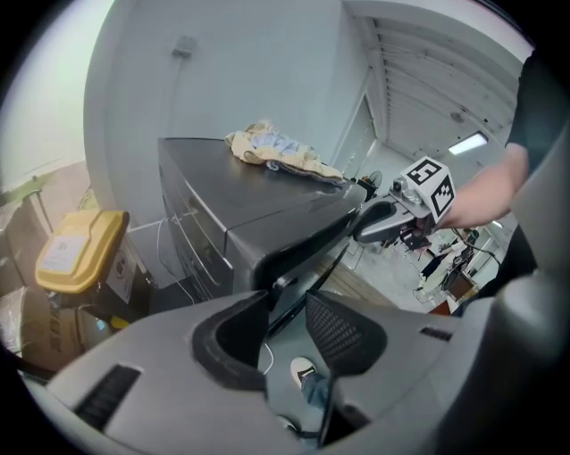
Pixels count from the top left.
For this image, is the spot at (255, 116) less than 30 centimetres away from the camera? Return a boolean. False
The lip at (298, 250) nearer to the lens than the spot at (170, 249)? Return a boolean. True
Compared with the spot at (285, 247), is the spot at (214, 261) farther from the camera? Return a boolean. True
Let me know the depth of the spot at (258, 130). Answer in a sentence. That's 42 centimetres.
